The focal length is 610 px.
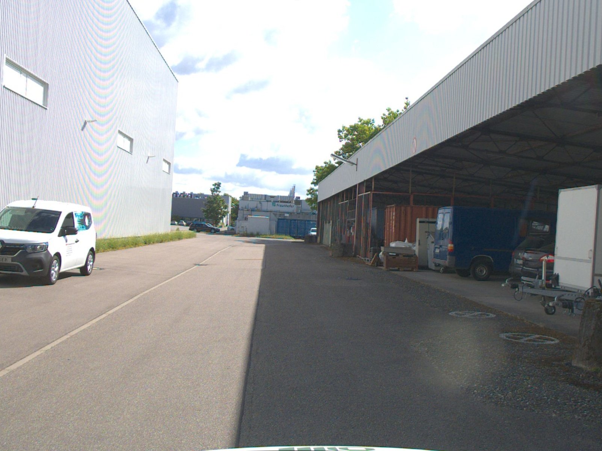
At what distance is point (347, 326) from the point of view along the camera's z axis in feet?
31.7

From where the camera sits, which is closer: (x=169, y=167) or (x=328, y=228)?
(x=328, y=228)

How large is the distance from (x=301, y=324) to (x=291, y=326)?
33 centimetres

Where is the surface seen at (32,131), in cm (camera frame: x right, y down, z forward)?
(-1063, -356, 2390)

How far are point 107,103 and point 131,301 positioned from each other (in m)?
25.0

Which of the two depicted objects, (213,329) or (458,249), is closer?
(213,329)

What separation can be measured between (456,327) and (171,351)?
186 inches

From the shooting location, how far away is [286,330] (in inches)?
360

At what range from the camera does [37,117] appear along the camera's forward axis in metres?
24.3

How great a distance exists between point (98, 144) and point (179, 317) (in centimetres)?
2524

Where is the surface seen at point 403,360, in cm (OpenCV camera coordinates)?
(121, 153, 723)

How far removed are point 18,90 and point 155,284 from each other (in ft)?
38.8

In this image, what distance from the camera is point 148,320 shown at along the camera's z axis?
9697 millimetres

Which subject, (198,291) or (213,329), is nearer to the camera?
(213,329)

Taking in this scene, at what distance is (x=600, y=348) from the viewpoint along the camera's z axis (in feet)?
22.4

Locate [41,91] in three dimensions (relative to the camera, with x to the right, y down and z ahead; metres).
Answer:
(-10.73, -5.31, 25.04)

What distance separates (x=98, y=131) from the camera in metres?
33.0

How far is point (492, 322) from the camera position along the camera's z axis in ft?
33.9

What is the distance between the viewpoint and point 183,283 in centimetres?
1606

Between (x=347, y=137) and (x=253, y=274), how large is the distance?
5288cm

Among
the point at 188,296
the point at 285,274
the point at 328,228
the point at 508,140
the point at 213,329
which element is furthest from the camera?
the point at 328,228

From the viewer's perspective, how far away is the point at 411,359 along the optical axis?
24.0ft

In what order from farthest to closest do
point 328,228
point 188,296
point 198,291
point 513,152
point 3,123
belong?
point 328,228, point 513,152, point 3,123, point 198,291, point 188,296
